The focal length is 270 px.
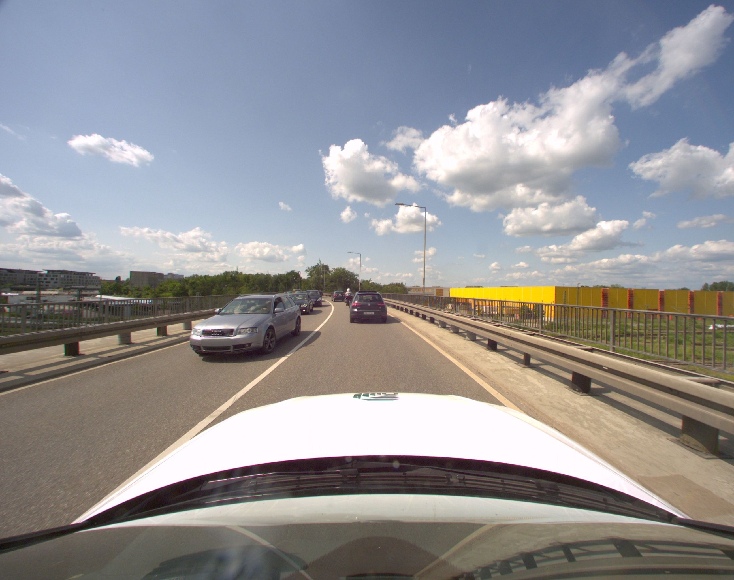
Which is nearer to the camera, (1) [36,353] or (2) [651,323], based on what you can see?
(2) [651,323]

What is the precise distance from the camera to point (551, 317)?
331 inches

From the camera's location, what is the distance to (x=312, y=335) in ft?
31.1

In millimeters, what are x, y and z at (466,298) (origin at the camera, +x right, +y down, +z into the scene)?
(5011, 517, 14597)

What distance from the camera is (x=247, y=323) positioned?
645 centimetres

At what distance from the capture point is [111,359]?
6.31 m

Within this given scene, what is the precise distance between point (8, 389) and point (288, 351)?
459cm

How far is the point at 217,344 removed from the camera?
6223mm

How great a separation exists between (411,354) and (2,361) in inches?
344

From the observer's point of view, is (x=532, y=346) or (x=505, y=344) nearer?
(x=532, y=346)

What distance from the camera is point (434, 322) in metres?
12.0

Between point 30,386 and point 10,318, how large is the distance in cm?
460

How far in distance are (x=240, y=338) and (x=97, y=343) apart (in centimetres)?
499

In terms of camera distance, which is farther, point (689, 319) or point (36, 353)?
point (36, 353)

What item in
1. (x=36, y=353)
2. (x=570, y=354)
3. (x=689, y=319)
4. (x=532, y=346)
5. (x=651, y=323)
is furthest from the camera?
(x=36, y=353)

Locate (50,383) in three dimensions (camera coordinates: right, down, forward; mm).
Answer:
(-5691, 1665, 4863)

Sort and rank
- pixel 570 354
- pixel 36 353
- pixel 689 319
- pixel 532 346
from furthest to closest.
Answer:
pixel 36 353
pixel 689 319
pixel 532 346
pixel 570 354

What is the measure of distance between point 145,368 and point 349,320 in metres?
9.14

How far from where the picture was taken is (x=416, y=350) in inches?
272

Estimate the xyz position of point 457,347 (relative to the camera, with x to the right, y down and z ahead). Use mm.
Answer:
(2158, 1473, 6930)

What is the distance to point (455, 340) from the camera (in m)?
7.74

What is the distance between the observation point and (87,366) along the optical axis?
5758mm

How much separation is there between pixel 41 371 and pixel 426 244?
72.4ft
